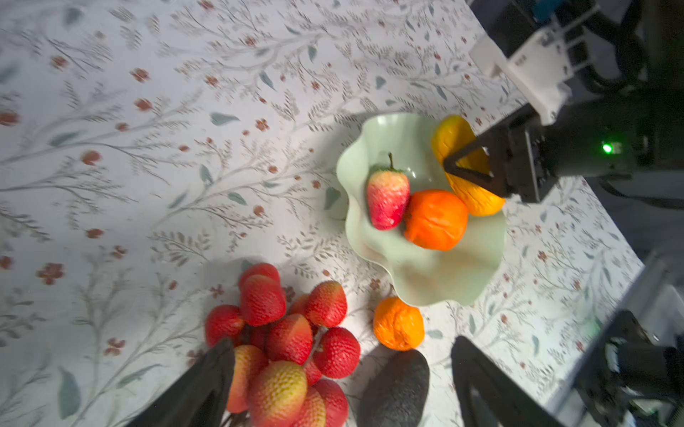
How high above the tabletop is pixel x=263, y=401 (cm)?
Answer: 9.4 centimeters
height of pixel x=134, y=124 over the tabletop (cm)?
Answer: 0.0 centimeters
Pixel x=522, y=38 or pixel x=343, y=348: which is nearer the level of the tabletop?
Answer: pixel x=343, y=348
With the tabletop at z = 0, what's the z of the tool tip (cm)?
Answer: 17.1 centimeters
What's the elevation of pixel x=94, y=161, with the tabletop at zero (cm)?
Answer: 0.0 centimeters
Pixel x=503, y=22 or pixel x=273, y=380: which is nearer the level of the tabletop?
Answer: pixel x=273, y=380
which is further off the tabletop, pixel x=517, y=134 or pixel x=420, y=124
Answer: pixel x=517, y=134
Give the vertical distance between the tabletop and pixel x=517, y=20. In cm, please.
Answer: 19.7 centimeters
